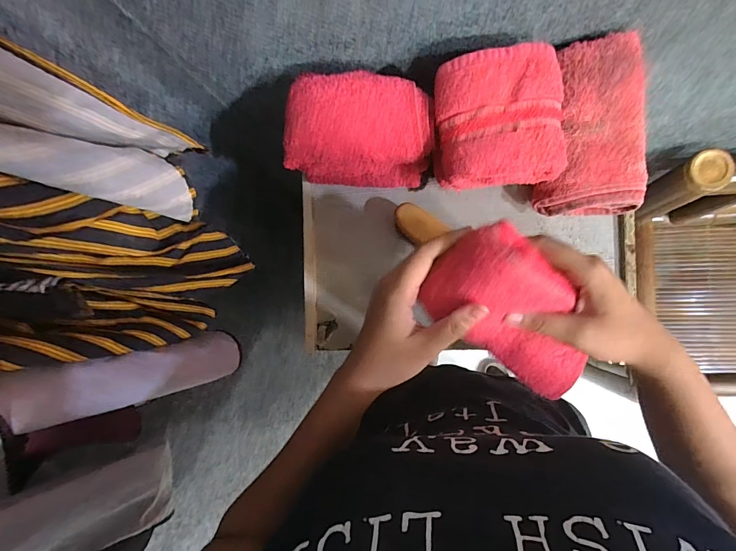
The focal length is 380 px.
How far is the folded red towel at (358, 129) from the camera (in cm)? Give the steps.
Edge pixels: (283, 129), (433, 129)
Actual size ≈ 17.1 cm
Apparent size = 433 − 283 = 150 px
Distance from the camera = focal length × actual size / apparent size = 380 × 17.1 / 150 = 43.3 cm
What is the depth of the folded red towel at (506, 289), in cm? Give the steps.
Edge pixels: (438, 256), (586, 362)
Actual size ≈ 13.4 cm
Apparent size = √((586 − 438)² + (362 − 256)²) = 182 px
Distance from the camera = focal length × actual size / apparent size = 380 × 13.4 / 182 = 28.0 cm
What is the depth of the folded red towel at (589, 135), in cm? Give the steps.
Edge pixels: (587, 40), (589, 214)
Actual size ≈ 19.5 cm
Apparent size = √((589 − 587)² + (214 − 40)²) = 174 px
Distance from the camera = focal length × actual size / apparent size = 380 × 19.5 / 174 = 42.6 cm
